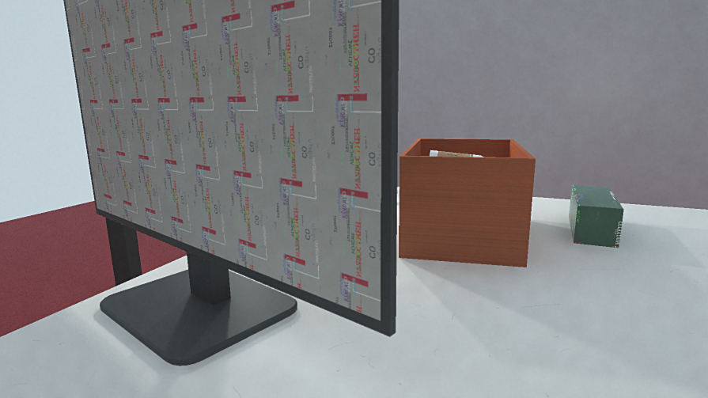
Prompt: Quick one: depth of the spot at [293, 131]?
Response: ~14.5 inches.

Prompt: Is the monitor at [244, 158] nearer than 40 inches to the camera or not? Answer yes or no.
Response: Yes.

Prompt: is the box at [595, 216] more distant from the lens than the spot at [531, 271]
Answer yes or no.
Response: Yes.

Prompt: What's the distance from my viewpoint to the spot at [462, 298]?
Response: ~22.3 inches.

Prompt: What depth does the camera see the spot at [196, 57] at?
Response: ~17.4 inches.

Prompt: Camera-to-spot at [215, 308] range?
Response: ~20.8 inches.

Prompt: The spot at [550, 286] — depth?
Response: ~23.6 inches.

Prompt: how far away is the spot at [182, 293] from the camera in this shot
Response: ~22.5 inches.

